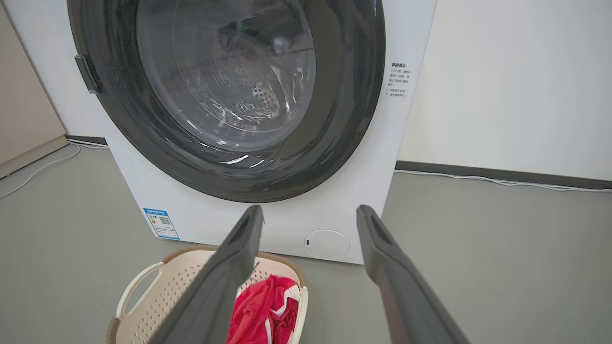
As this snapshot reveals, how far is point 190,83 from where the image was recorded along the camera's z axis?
0.430 m

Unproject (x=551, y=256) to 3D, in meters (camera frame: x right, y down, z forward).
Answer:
(0.696, 0.239, 0.629)

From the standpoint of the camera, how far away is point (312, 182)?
430 millimetres

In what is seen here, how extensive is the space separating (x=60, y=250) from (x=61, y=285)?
0.137 meters

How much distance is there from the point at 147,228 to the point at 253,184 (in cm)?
46.6

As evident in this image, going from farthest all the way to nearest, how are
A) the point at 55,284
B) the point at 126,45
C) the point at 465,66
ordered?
the point at 465,66 → the point at 55,284 → the point at 126,45

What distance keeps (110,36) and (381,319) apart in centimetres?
71.8

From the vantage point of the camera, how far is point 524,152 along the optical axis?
2.751 ft

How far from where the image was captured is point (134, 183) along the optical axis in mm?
555

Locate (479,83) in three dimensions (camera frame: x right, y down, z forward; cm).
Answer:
(56.0, -28.6, 73.5)

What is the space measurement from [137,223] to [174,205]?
0.807 feet

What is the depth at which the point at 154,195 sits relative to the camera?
0.567m

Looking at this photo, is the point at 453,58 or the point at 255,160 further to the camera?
the point at 453,58

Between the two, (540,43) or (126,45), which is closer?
(126,45)

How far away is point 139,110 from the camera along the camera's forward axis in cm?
42.0

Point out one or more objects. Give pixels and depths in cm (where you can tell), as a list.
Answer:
- glass door (229, 95)
- washer (306, 215): 52.6 cm

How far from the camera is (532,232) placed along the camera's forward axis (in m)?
0.699

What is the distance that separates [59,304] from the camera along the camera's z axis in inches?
19.94
